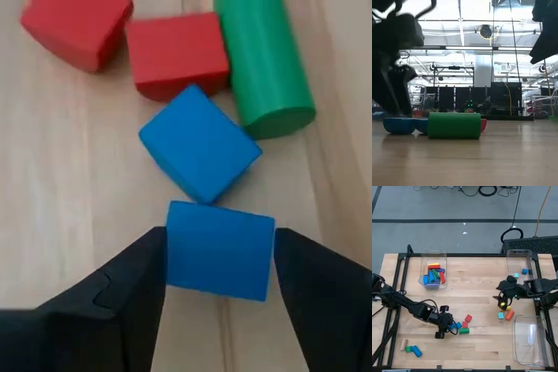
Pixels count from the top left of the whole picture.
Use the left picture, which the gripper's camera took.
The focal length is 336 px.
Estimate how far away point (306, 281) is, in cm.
8.3
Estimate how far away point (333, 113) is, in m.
0.149
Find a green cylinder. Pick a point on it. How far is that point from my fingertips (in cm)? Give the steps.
Where the fingertips would meet: pixel (221, 247), depth ≈ 11.0 cm
Green cylinder: pixel (267, 63), depth ≈ 12.3 cm
Ahead = object depth − fingertip depth = 12.3 − 11.0 = 1.3 cm
Right of the fingertips ≈ 1.8 cm
Down from the fingertips ≈ -6.5 cm
Straight-line distance = √(ahead² + right² + down²) = √(1.3² + 1.8² + (-6.5)²) = 6.9 cm
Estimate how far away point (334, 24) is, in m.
0.159
